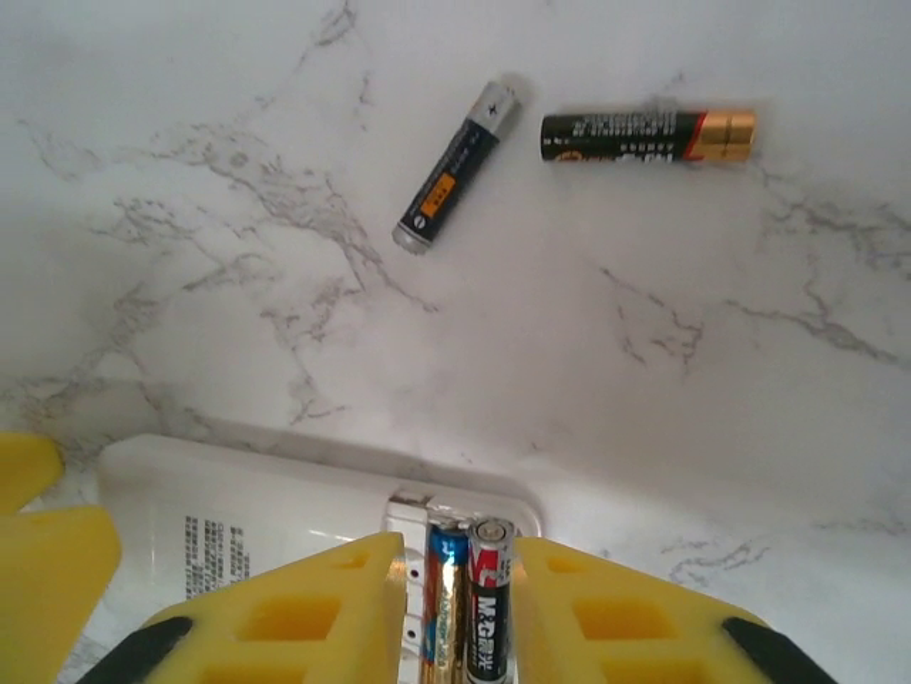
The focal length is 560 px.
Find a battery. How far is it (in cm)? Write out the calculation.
Position in the image: (476, 138)
Opposite edges: (406, 248), (509, 87)
Apparent size = √((509 - 406)² + (248 - 87)²) = 191 px
Real size ≈ 4.3 cm
Depth = focal length × real size / apparent size = 560 × 4.3 / 191 = 12.6 cm
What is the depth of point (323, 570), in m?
0.076
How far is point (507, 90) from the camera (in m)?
0.125
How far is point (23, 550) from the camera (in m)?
0.105
